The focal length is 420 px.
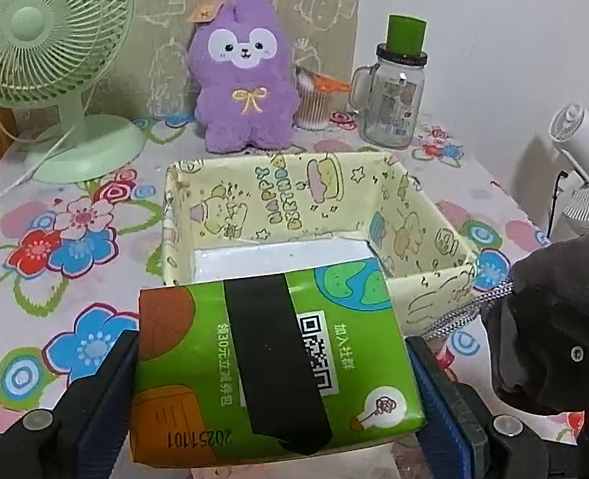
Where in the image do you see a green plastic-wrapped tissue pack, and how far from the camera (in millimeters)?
(275, 364), 99 millimeters

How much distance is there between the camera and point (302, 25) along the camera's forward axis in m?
0.58

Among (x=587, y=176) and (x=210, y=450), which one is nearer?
(x=210, y=450)

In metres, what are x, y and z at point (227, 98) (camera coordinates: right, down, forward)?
(-0.083, -0.177, 0.501)

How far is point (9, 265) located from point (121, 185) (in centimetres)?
17.1

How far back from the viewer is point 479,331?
0.33 m

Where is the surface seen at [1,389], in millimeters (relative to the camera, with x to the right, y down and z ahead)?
(-219, 116, 244)

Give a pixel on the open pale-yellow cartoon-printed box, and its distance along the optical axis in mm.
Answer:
(427,228), 302 mm

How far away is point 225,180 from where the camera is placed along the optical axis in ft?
1.09

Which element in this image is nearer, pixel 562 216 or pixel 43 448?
pixel 43 448

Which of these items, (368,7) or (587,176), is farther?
(587,176)

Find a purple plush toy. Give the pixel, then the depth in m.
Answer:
[244,79], 0.497 m

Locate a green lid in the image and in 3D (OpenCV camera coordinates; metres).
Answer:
[406, 34], at (0.151, -0.266, 0.488)

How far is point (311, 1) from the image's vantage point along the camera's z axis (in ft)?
1.82

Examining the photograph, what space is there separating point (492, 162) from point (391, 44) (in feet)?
1.46

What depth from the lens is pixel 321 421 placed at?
90 millimetres

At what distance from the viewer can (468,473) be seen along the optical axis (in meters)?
0.07

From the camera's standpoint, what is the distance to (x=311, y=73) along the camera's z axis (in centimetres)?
58.1

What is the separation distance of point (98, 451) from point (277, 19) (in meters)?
0.59

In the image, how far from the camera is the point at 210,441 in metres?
0.09

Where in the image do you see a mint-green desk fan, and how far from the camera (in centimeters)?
[34, 24], 29.7 centimeters

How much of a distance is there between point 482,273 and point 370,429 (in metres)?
0.35
